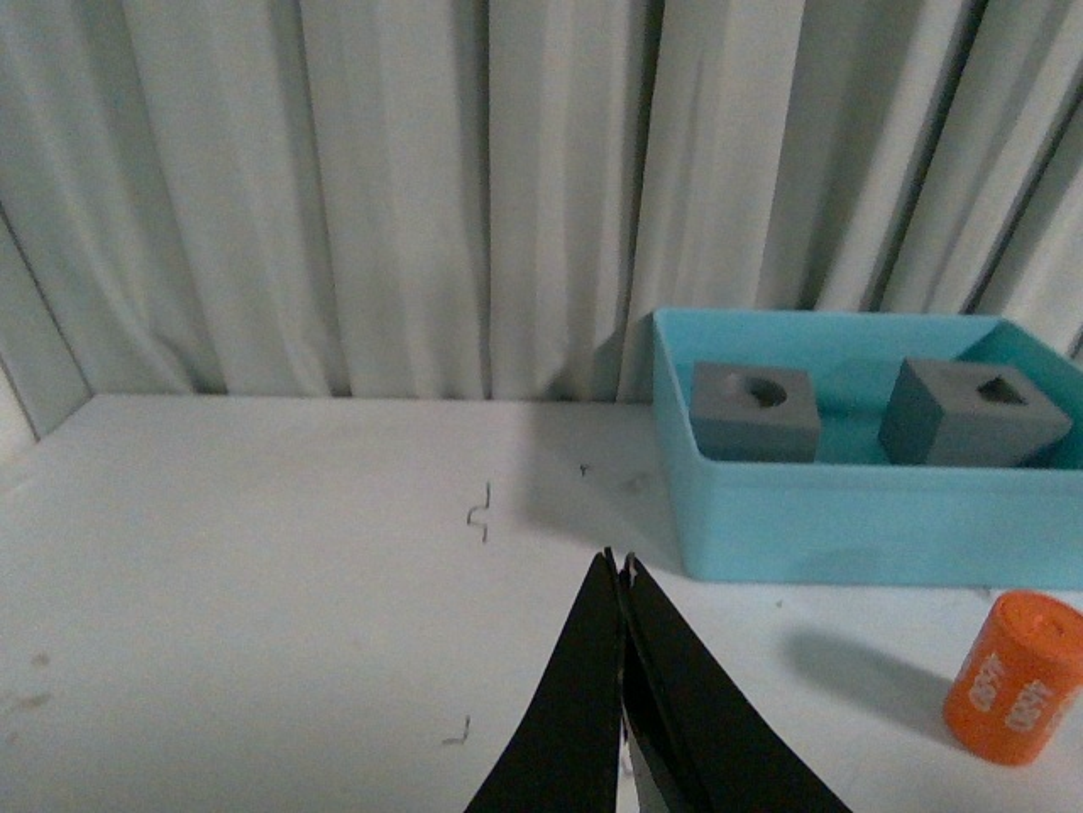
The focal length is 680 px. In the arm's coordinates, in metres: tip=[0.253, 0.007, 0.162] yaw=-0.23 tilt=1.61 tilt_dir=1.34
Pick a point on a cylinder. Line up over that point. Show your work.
Cylinder: pixel (1014, 678)
Going straight down, the gripper lands: below the picture
Offset right in the picture ≈ 0.228 m
Offset up in the picture ≈ 0.149 m
Picture right, in the arm's axes = (cos(yaw), sin(yaw)) = (cos(-0.23), sin(-0.23)) = (0.974, -0.228)
Picture up, in the arm's axes = (-sin(yaw), cos(yaw)) = (0.228, 0.974)
Move = offset right * picture right + offset up * picture up = 0.228 * (0.974, -0.228) + 0.149 * (0.228, 0.974) = (0.256, 0.093) m
Target = tip + move = (0.253, 0.007) + (0.256, 0.093) = (0.509, 0.100) m
Distance to move = sqrt(0.256^2 + 0.093^2) = 0.272 m
Lined up already (within 0.02 m)? 0.272 >= 0.02, so no
